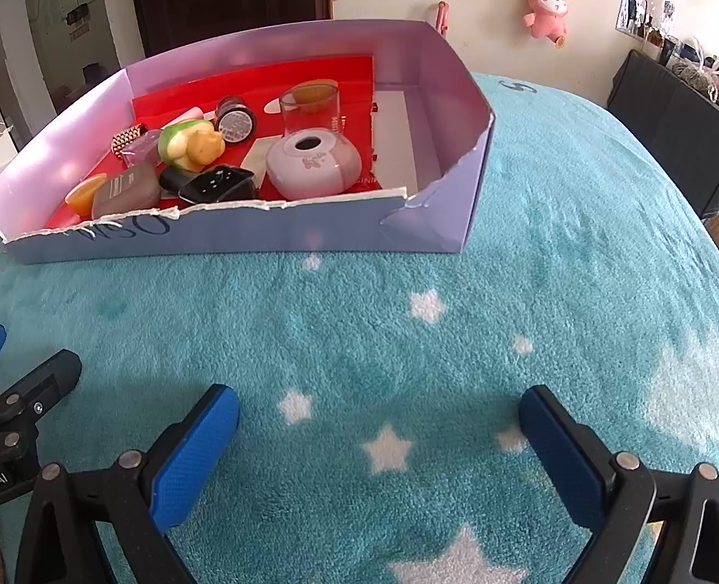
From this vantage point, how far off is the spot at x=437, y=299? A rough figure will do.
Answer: approximately 14 centimeters
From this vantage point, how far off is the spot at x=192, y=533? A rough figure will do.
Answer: approximately 8 centimeters
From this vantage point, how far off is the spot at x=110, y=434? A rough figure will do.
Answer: approximately 10 centimeters
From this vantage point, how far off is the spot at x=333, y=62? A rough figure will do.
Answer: approximately 25 centimeters
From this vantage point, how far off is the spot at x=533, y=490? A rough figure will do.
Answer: approximately 9 centimeters
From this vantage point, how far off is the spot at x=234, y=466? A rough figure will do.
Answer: approximately 10 centimeters
